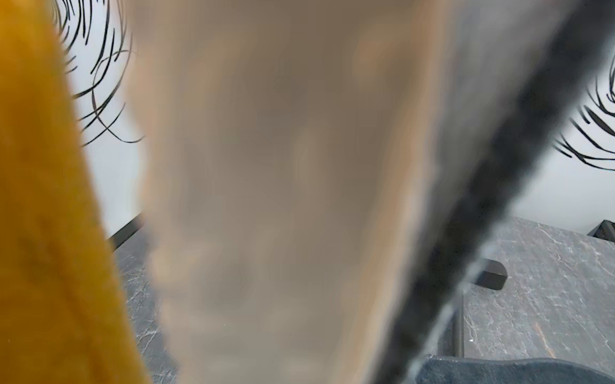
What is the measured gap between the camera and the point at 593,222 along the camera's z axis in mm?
615

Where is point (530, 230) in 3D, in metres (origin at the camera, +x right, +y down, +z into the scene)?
(0.377, 0.062, 0.572)

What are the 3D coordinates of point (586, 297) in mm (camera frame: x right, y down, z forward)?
(390, 138, 456)

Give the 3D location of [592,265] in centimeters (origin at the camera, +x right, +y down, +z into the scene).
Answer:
(44.4, 10.6, 51.1)

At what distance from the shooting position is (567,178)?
1.964 ft

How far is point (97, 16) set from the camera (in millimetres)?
483

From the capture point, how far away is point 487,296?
0.45m

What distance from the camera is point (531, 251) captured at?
528 mm

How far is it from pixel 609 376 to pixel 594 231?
36.1 cm

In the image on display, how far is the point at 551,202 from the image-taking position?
0.63m

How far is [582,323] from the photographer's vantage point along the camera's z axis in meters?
0.42

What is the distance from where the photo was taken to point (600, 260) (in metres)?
0.52

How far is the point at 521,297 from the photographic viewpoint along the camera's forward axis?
45.1cm
